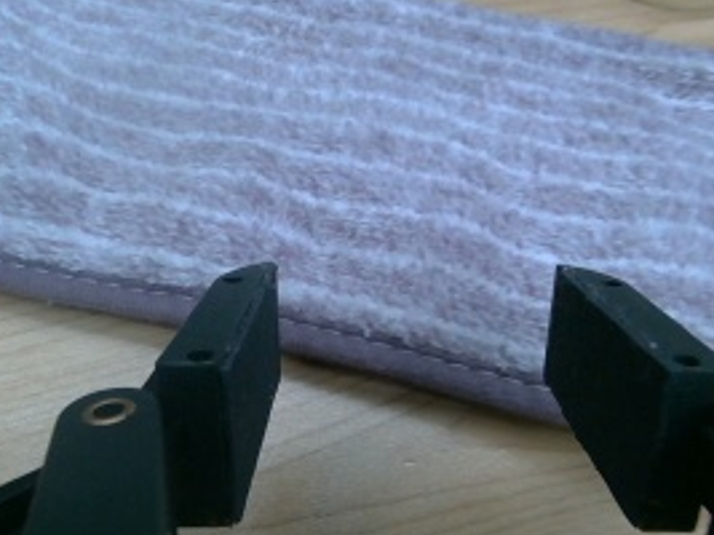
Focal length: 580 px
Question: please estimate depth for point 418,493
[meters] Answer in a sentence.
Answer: Point 418,493 appears at a camera distance of 0.131 meters.

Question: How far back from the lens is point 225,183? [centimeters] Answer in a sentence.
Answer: From the viewpoint of this photo, point 225,183 is 16.6 centimeters away.

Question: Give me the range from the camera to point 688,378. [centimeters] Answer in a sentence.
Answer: The z-distance from the camera to point 688,378 is 6.9 centimeters.

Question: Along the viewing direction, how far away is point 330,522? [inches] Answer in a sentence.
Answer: Point 330,522 lies at roughly 4.9 inches from the camera.

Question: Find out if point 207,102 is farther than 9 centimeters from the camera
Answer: Yes.

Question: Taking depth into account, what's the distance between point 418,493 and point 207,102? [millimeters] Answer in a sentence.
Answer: Between point 418,493 and point 207,102, the distance is 133 millimeters.

